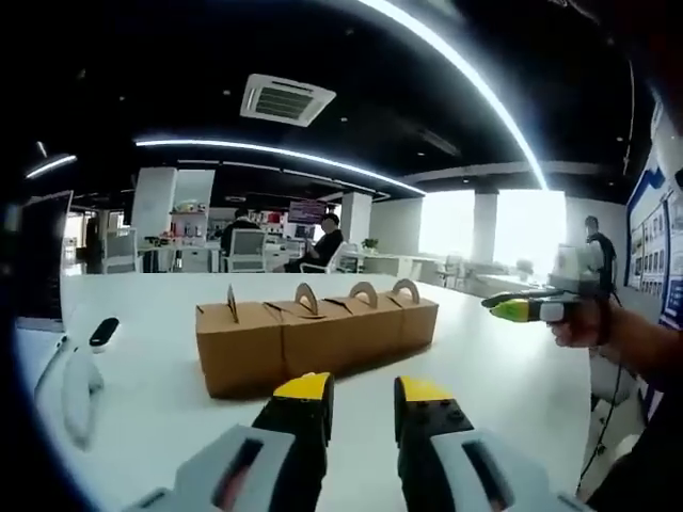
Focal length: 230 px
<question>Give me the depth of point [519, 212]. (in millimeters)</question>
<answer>3568 millimeters.</answer>
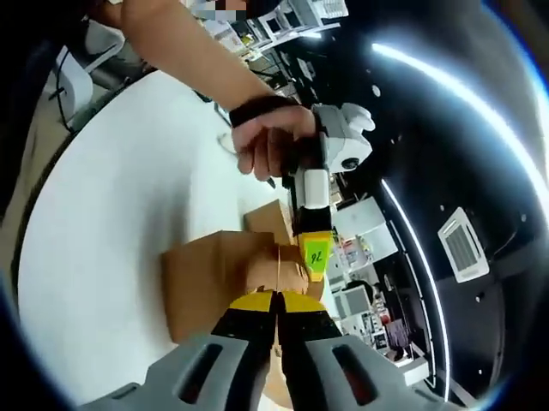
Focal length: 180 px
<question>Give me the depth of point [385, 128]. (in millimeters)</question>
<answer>2710 millimeters.</answer>
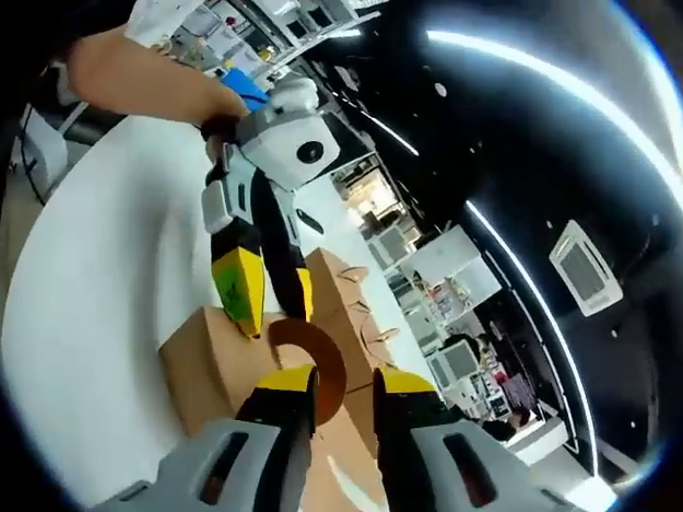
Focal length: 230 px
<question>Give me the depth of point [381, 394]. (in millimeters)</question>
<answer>81 millimeters.</answer>
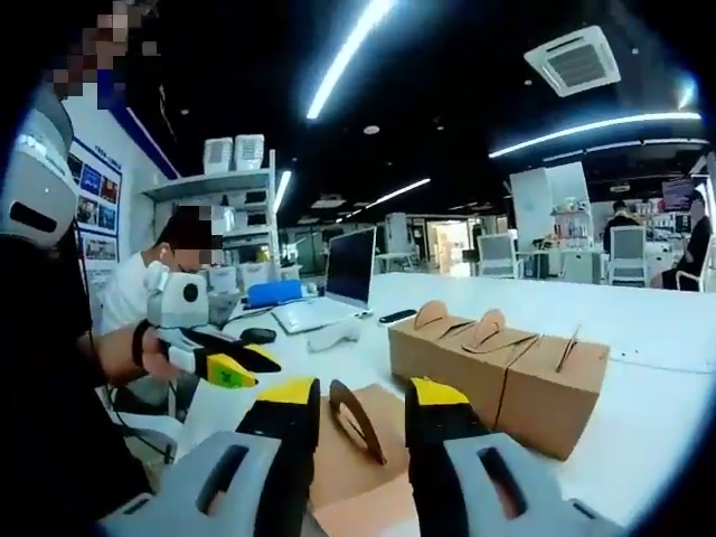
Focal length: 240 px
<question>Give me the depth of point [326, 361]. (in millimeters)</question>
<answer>412 millimeters.</answer>
